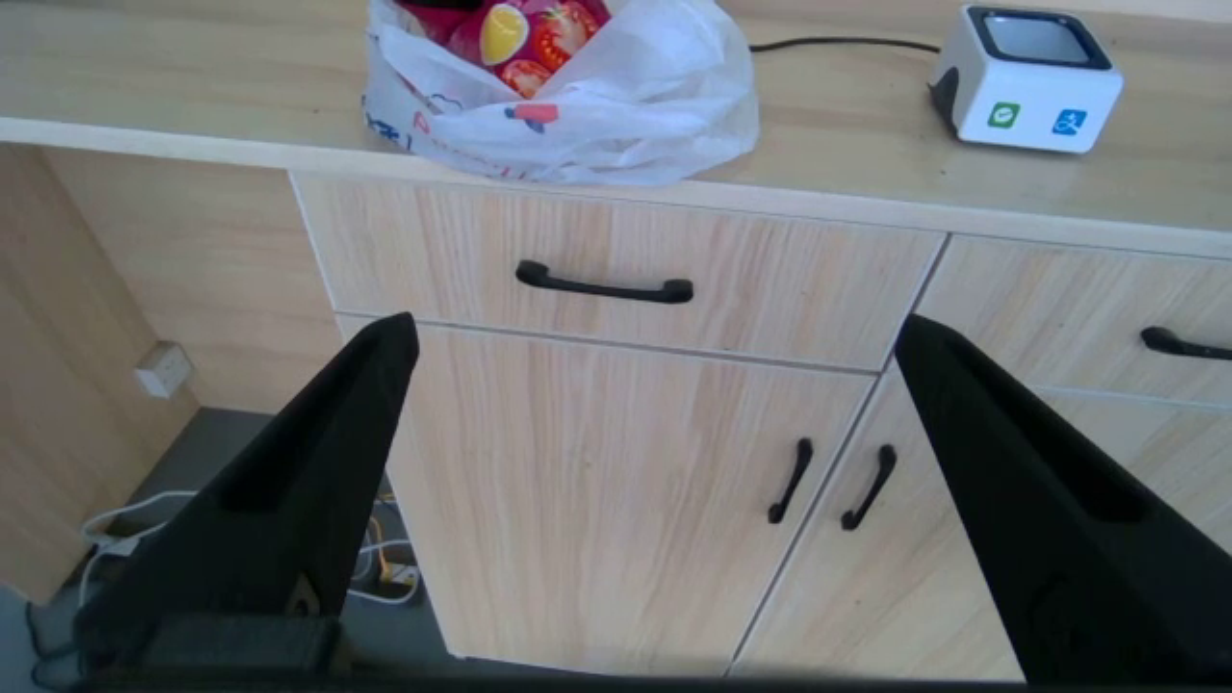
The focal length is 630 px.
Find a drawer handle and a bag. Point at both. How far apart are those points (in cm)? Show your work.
Drawer handle: pixel (674, 295), depth ≈ 45.8 cm
Bag: pixel (640, 116), depth ≈ 36.2 cm
Gap across the image ≈ 9.8 cm
Depth gap = 45.8 − 36.2 = 9.6 cm
Straight-line distance = √(gap across the image² + depth gap²) = √(9.8² + 9.6²) = 13.7 cm
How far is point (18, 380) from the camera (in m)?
0.985
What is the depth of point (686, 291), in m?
0.457
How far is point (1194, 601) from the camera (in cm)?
6.8
